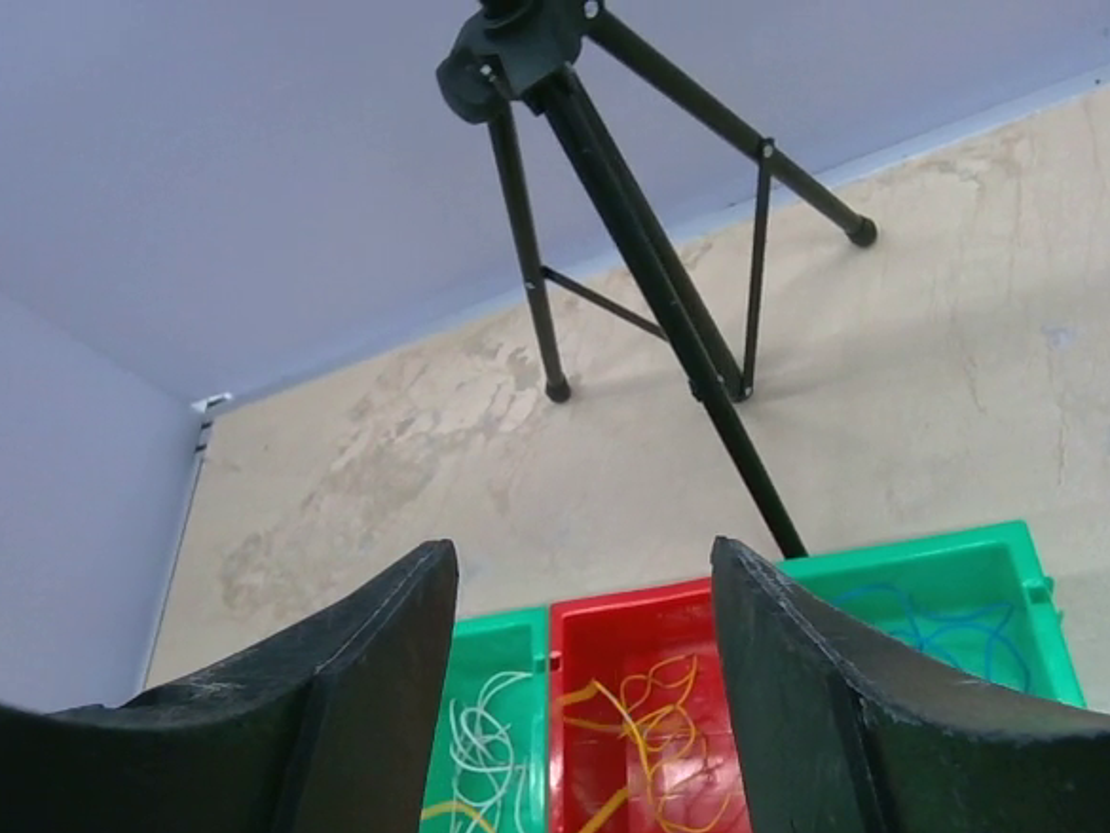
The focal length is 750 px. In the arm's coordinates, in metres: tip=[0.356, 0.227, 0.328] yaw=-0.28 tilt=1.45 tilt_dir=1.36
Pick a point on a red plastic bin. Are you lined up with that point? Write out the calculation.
Red plastic bin: pixel (611, 636)
Going straight down, the gripper lands at: (873, 783)
Error right in the picture ~ -0.121 m
Error up in the picture ~ 0.082 m
Picture right, in the arm's axes = (cos(yaw), sin(yaw)) = (cos(-0.28), sin(-0.28)) = (0.961, -0.276)
Picture up, in the arm's axes = (-sin(yaw), cos(yaw)) = (0.276, 0.961)
Move = error right * picture right + error up * picture up = -0.121 * (0.961, -0.276) + 0.082 * (0.276, 0.961) = (-0.094, 0.112) m
New position = tip + move = (0.356, 0.227) + (-0.094, 0.112) = (0.262, 0.339) m
Length of the move = sqrt((-0.094)**2 + 0.112**2) = 0.146 m
Lined up (within 0.02 m)? 0.146 >= 0.02, so no
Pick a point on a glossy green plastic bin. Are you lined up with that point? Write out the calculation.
Glossy green plastic bin: pixel (505, 644)
Going straight down, the gripper lands at: (873, 783)
Error right in the picture ~ -0.186 m
Error up in the picture ~ 0.083 m
Picture right, in the arm's axes = (cos(yaw), sin(yaw)) = (cos(-0.28), sin(-0.28)) = (0.961, -0.276)
Picture up, in the arm's axes = (-sin(yaw), cos(yaw)) = (0.276, 0.961)
Move = error right * picture right + error up * picture up = -0.186 * (0.961, -0.276) + 0.083 * (0.276, 0.961) = (-0.156, 0.131) m
New position = tip + move = (0.356, 0.227) + (-0.156, 0.131) = (0.200, 0.358) m
Length of the move = sqrt((-0.156)**2 + 0.131**2) = 0.204 m
Lined up (within 0.02 m)? 0.204 >= 0.02, so no
